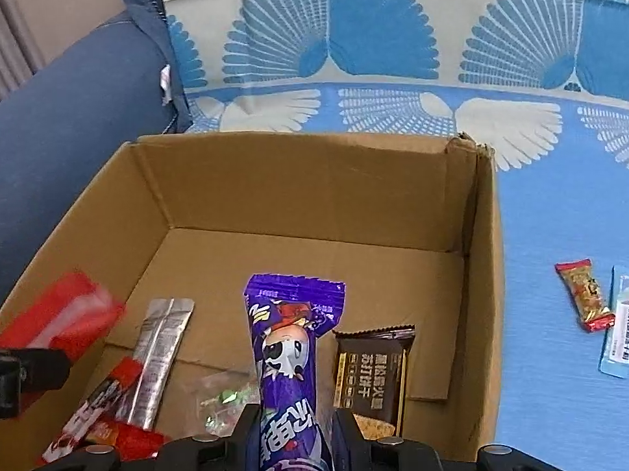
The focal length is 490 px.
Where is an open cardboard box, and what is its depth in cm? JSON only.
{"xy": [304, 181], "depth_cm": 35.8}
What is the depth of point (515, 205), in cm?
42.4
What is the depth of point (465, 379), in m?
0.260
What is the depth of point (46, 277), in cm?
30.4
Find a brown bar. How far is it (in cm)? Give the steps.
Location: (372, 383)
Opposite edges: (334, 377), (406, 380)
Apparent size = sqrt((406 - 334)**2 + (380 - 377)**2) = 72 px
Physical size ~ 4.4 cm
Distance = focal length * physical size / apparent size = 490 * 4.4 / 72 = 29.9 cm
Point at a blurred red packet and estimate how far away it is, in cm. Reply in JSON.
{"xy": [63, 318], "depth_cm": 20.9}
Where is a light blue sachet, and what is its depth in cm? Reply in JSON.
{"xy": [619, 331], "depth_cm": 31.9}
